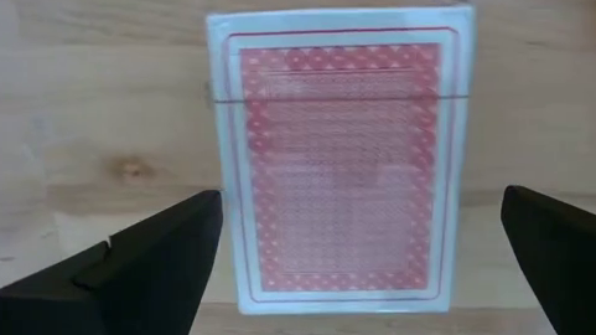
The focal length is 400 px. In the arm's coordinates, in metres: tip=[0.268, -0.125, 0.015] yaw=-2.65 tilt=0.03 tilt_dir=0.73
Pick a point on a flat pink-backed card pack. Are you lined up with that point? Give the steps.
Flat pink-backed card pack: at (342, 158)
Spot straight below the gripper: (357, 177)
Gap right in the picture ≈ -0.004 m
Gap up in the picture ≈ 0.007 m
Picture right, in the arm's axes = (cos(yaw), sin(yaw)) = (cos(-2.65), sin(-2.65)) = (-0.882, -0.472)
Picture up, in the arm's axes = (-sin(yaw), cos(yaw)) = (0.472, -0.882)
Move = gap right × picture right + gap up × picture up = -0.004 × (-0.882, -0.472) + 0.007 × (0.472, -0.882) = (0.007, -0.004) m
New position = tip + move = (0.268, -0.125) + (0.007, -0.004) = (0.275, -0.129) m
Distance to move = √(0.007² + (-0.004)²) = 0.008 m
Lined up (within 0.02 m)? 0.008 < 0.02, so yes
